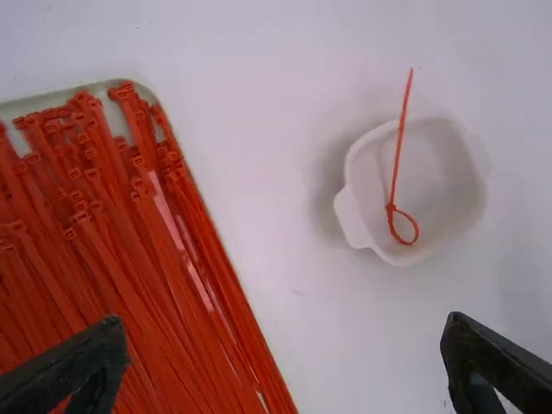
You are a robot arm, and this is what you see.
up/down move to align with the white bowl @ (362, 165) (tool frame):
5.0 cm down.
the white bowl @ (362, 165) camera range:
38.2 cm.
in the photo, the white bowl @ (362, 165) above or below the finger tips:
Above.
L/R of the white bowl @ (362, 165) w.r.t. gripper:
Right.
